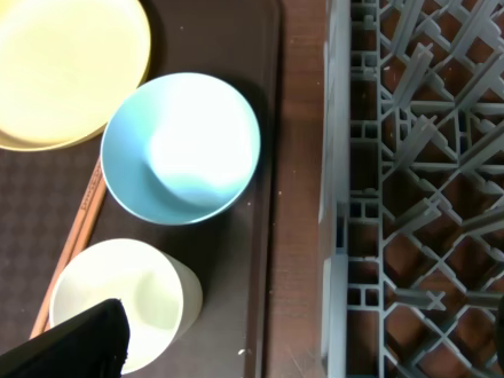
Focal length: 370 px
Input: What's the horizontal offset of the light blue bowl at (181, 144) from the tool tip in this view? A rough figure will do.
Output: 106 mm to the left
Input: What direction, left or right, puts the gripper in line with the tray at (13, 191)?
Output: left
